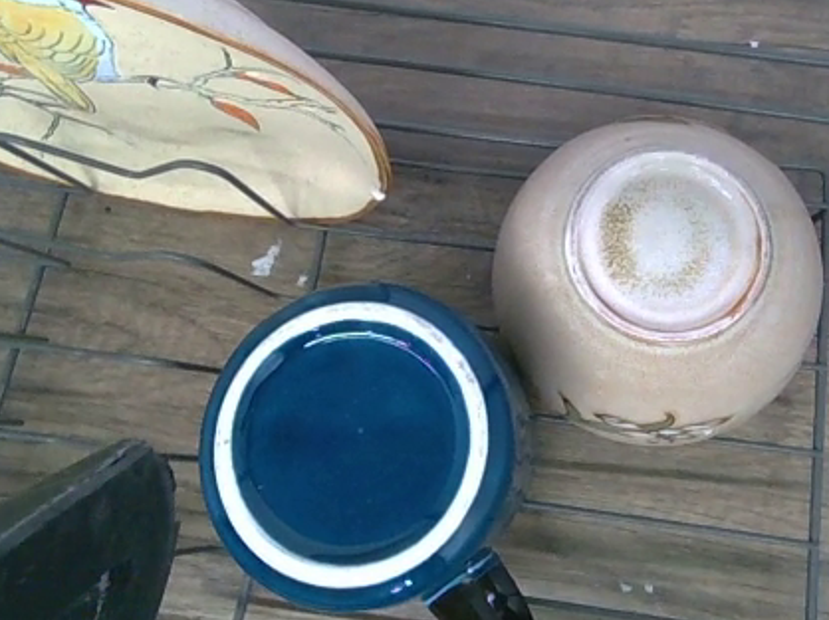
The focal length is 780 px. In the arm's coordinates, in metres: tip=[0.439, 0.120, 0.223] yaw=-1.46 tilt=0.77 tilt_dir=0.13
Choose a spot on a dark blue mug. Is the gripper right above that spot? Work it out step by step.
Dark blue mug: at (363, 434)
Where the gripper would land: (541, 482)
Gap right in the image ~ -0.045 m
Gap up in the image ~ 0.011 m
Image right, in the arm's axes = (cos(yaw), sin(yaw)) = (cos(-1.46), sin(-1.46)) = (0.111, -0.994)
Image up, in the arm's axes = (-sin(yaw), cos(yaw)) = (0.994, 0.111)
Move = gap right * image right + gap up * image up = -0.045 * (0.111, -0.994) + 0.011 * (0.994, 0.111) = (0.006, 0.046) m
Goal = tip + move = (0.439, 0.120) + (0.006, 0.046) = (0.445, 0.166) m
Length of the move = sqrt(0.006**2 + 0.046**2) = 0.046 m
Lined up (within 0.02 m)? 0.046 >= 0.02, so no
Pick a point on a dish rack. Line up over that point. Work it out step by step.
Dish rack: at (677, 514)
Where the gripper would land: (541, 482)
Gap right in the image ~ 0.050 m
Gap up in the image ~ -0.012 m
Image right, in the arm's axes = (cos(yaw), sin(yaw)) = (cos(-1.46), sin(-1.46)) = (0.111, -0.994)
Image up, in the arm's axes = (-sin(yaw), cos(yaw)) = (0.994, 0.111)
Move = gap right * image right + gap up * image up = 0.050 * (0.111, -0.994) + (-0.012) * (0.994, 0.111) = (-0.006, -0.051) m
Goal = tip + move = (0.439, 0.120) + (-0.006, -0.051) = (0.433, 0.069) m
Length of the move = sqrt((-0.006)**2 + (-0.051)**2) = 0.051 m
Lined up already (within 0.02 m)? 0.051 >= 0.02, so no
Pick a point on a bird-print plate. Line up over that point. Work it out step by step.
Bird-print plate: at (42, 28)
Where the gripper would land: (541, 482)
Gap right in the image ~ -0.137 m
Gap up in the image ~ 0.117 m
Image right, in the arm's axes = (cos(yaw), sin(yaw)) = (cos(-1.46), sin(-1.46)) = (0.111, -0.994)
Image up, in the arm's axes = (-sin(yaw), cos(yaw)) = (0.994, 0.111)
Move = gap right * image right + gap up * image up = -0.137 * (0.111, -0.994) + 0.117 * (0.994, 0.111) = (0.101, 0.149) m
Goal = tip + move = (0.439, 0.120) + (0.101, 0.149) = (0.540, 0.269) m
Length of the move = sqrt(0.101**2 + 0.149**2) = 0.180 m
Lined up already (within 0.02 m)? 0.180 >= 0.02, so no
